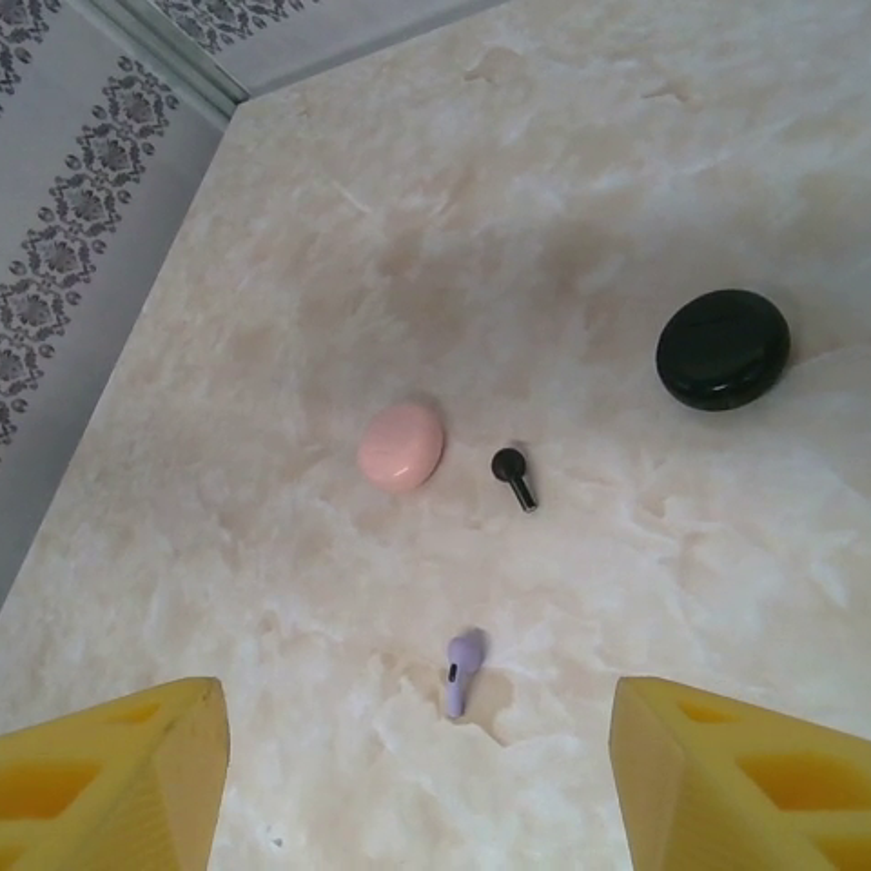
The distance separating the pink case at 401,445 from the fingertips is 10.6 inches.
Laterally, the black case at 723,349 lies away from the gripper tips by 4.6 inches to the right.
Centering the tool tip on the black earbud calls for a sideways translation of 1.7 inches to the right.
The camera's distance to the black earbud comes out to 12.6 inches.
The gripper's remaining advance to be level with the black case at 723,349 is 7.4 inches.
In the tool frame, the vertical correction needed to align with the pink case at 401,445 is 3.4 inches down.
